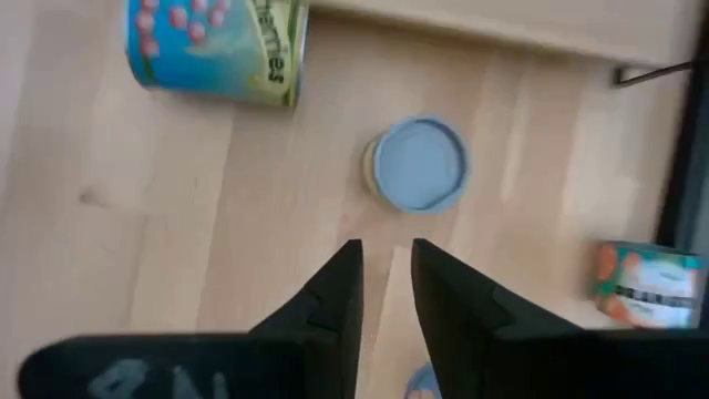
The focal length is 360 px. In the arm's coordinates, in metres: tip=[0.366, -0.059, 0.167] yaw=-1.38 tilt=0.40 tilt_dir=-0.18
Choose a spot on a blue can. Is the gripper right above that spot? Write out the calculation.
Blue can: at (219, 48)
Spot straight below the gripper: (335, 228)
Error right in the image ≈ -0.074 m
Error up in the image ≈ 0.107 m
Image right, in the arm's axes = (cos(yaw), sin(yaw)) = (cos(-1.38), sin(-1.38)) = (0.190, -0.982)
Image up, in the arm's axes = (-sin(yaw), cos(yaw)) = (0.982, 0.190)
Move = error right × image right + error up × image up = -0.074 × (0.190, -0.982) + 0.107 × (0.982, 0.190) = (0.091, 0.093) m
Target = tip + move = (0.366, -0.059) + (0.091, 0.093) = (0.457, 0.034) m
Length of the move = √(0.091² + 0.093²) = 0.130 m
Lined up (within 0.02 m)? 0.130 ≥ 0.02, so no
